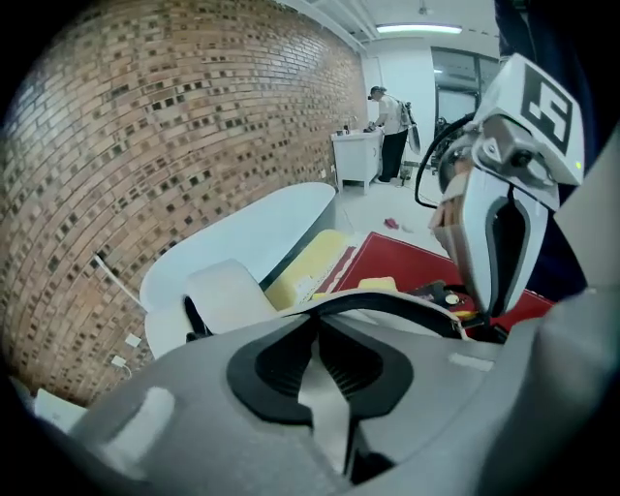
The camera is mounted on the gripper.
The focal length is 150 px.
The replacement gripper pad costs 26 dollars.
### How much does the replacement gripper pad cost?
The replacement gripper pad costs 26 dollars.

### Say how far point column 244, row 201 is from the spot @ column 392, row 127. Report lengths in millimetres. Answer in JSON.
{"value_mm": 2069}

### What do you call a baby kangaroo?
A joey.

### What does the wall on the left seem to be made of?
It seems to be made of small bricks or brick-like tiles.

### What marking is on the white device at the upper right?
It has a black square with a white angular symbol on it.

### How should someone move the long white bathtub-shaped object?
Lift it with a helper.

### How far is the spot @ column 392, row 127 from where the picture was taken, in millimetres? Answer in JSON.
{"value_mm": 1505}

